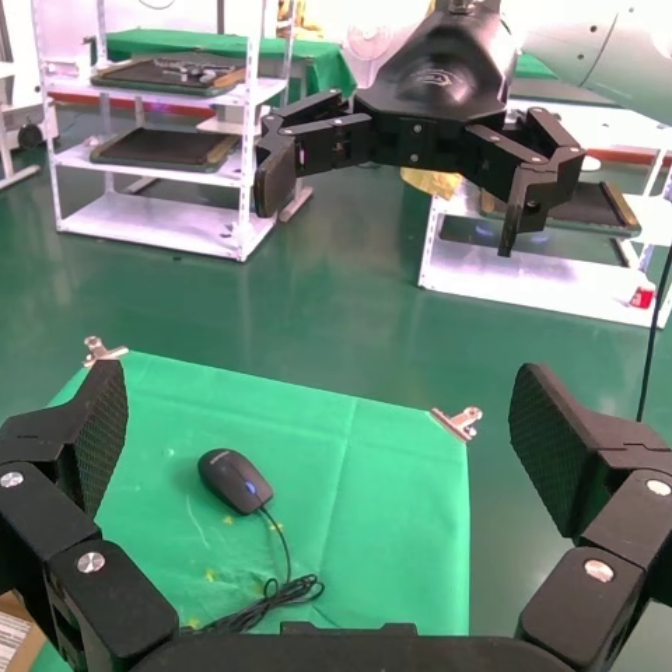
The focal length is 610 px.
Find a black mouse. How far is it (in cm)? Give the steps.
Position in the image: (228, 472)
Edges: (207, 453), (260, 507)
Apparent size = sqrt((260 - 207)^2 + (507 - 453)^2) = 76 px
True size ≈ 9.4 cm
Depth = focal length * true size / apparent size = 610 * 9.4 / 76 = 75.4 cm
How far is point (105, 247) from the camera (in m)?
2.627
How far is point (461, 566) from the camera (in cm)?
67.3
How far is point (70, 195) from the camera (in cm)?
308.2
